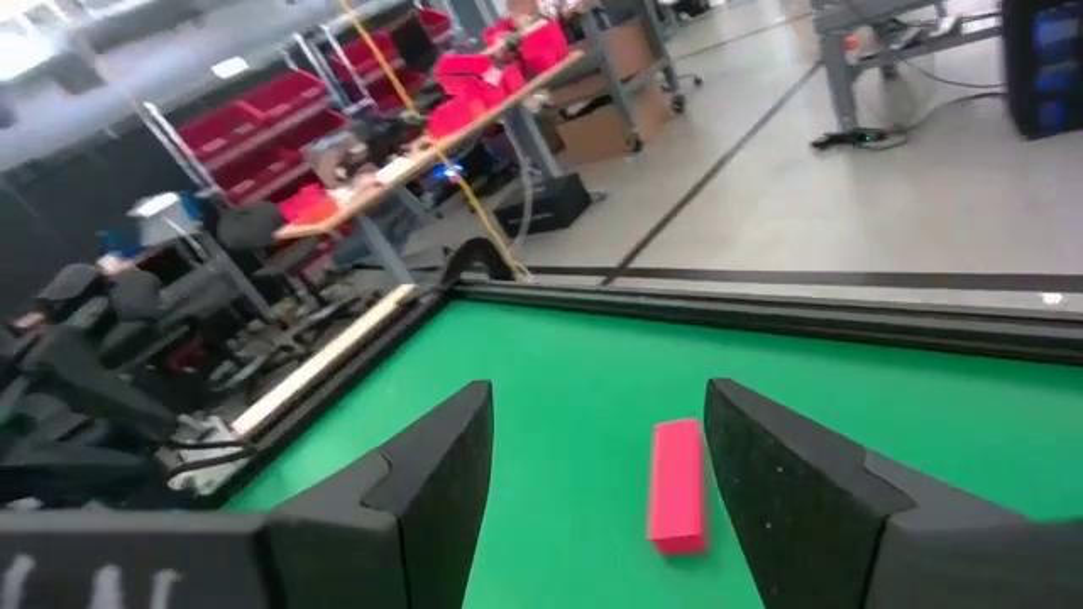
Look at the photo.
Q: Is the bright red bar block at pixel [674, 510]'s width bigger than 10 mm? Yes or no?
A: Yes
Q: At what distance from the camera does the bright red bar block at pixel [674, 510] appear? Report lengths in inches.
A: Around 10.7 in.
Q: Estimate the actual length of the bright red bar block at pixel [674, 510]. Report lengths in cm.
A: Best guess, 7.5 cm.
